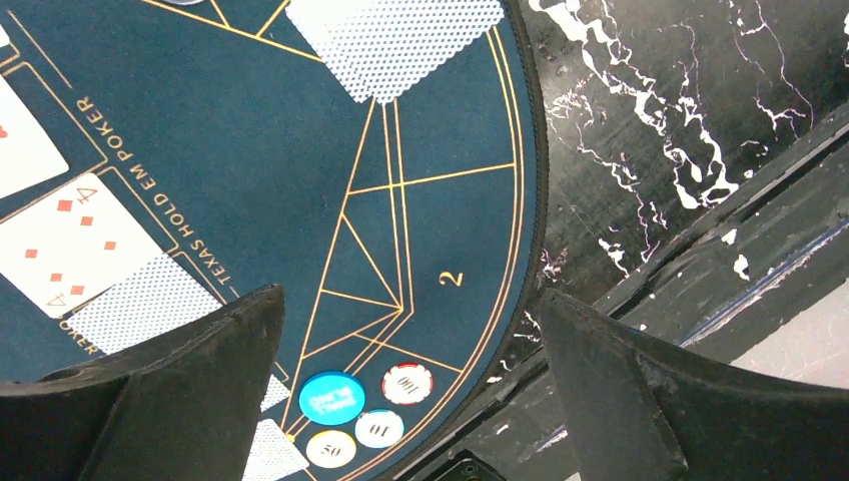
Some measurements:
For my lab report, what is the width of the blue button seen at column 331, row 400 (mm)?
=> 50 millimeters
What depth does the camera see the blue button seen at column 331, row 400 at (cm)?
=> 33.3 centimeters
